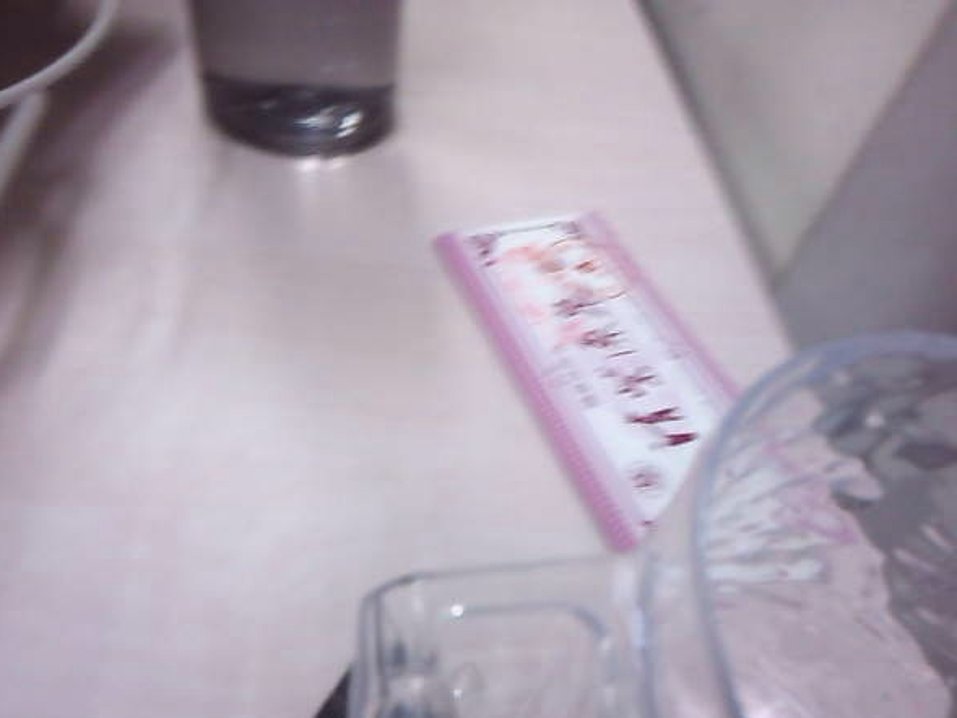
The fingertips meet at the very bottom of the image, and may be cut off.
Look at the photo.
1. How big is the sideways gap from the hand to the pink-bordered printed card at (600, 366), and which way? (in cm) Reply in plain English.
I need to move sideways to line up with the pink-bordered printed card at (600, 366), and the move is 5.1 centimetres to the right.
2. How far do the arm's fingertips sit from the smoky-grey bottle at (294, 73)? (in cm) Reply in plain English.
The straight-line distance between the gripper tips and the smoky-grey bottle at (294, 73) is 21.0 centimetres.
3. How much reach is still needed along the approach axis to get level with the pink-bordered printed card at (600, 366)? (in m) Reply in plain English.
In the pointing direction, the distance still to close between the jaws and the pink-bordered printed card at (600, 366) is 0.123 metres.
